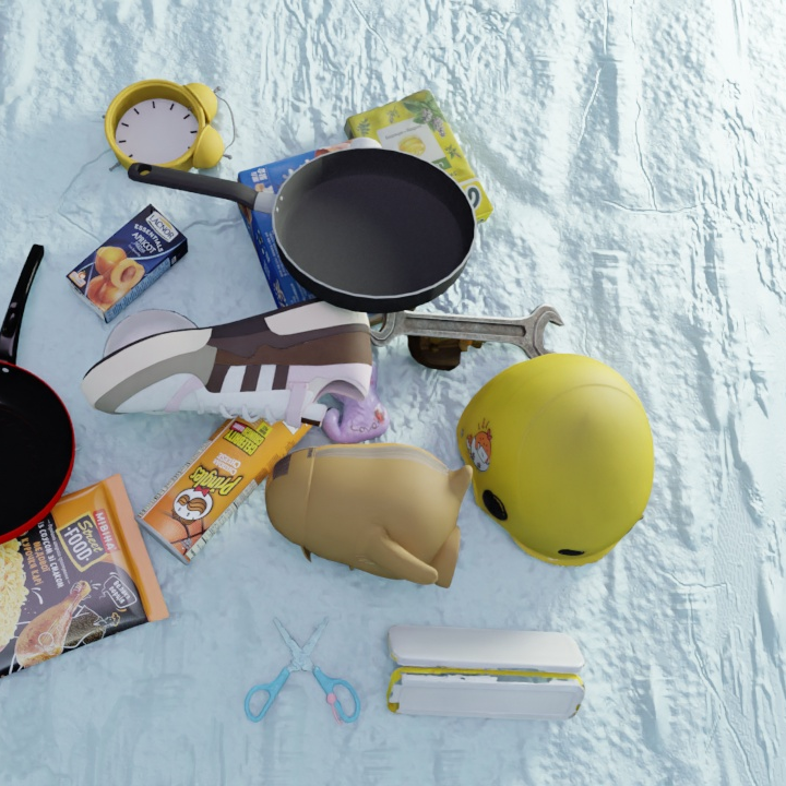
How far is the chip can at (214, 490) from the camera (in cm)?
106.2
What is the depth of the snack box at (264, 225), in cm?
114.2
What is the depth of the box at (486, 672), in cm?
106.2
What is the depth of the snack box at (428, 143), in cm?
119.5
